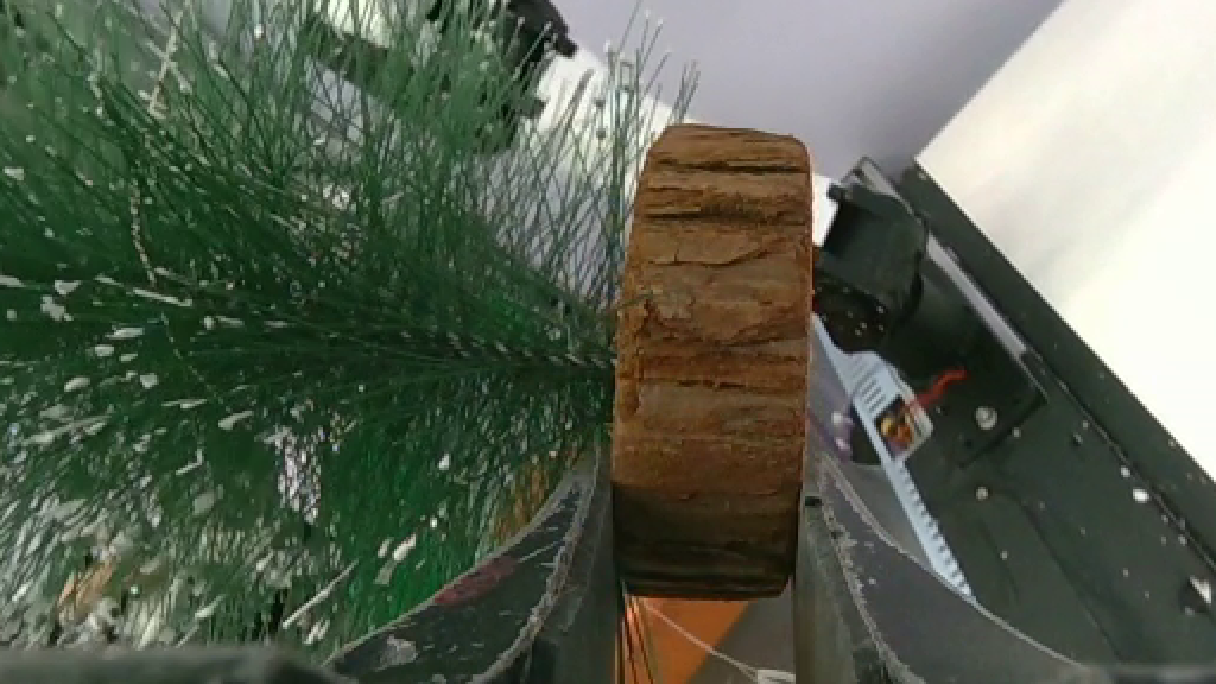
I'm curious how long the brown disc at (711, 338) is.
6.8 centimetres.
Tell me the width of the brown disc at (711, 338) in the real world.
2.5 centimetres.
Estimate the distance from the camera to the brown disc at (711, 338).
12.3 centimetres.
